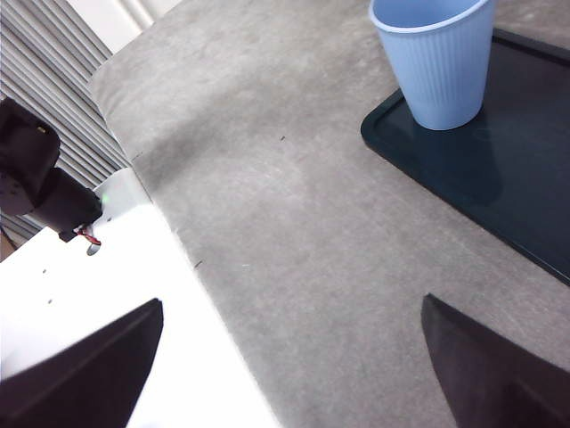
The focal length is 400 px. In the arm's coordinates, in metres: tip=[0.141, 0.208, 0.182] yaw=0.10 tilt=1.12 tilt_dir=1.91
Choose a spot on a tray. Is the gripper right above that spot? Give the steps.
Tray: at (499, 170)
Spot straight below the gripper: (410, 425)
Error right in the image: about 0.097 m
Error up in the image: about 0.161 m
Image right, in the arm's axes = (cos(yaw), sin(yaw)) = (cos(0.10), sin(0.10)) = (0.995, 0.100)
Image up, in the arm's axes = (-sin(yaw), cos(yaw)) = (-0.100, 0.995)
Move = error right * image right + error up * image up = 0.097 * (0.995, 0.100) + 0.161 * (-0.100, 0.995) = (0.080, 0.170) m
Goal = tip + move = (0.141, 0.208) + (0.080, 0.170) = (0.221, 0.378) m
Length of the move = sqrt(0.080^2 + 0.170^2) = 0.188 m
Lined up (within 0.02 m)? 0.188 >= 0.02, so no
